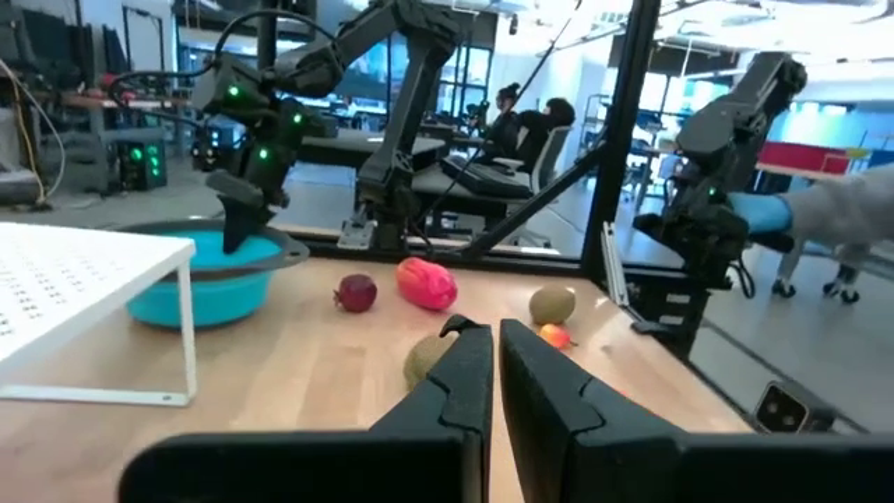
Input: Suppose the picture is shown in a mirror. Does the blue bowl at pixel (231,277) then appear on the right?
Output: Yes
Input: If the camera had to face the blue bowl at pixel (231,277) squarely, which way would it rotate, right or left?
Output: Left
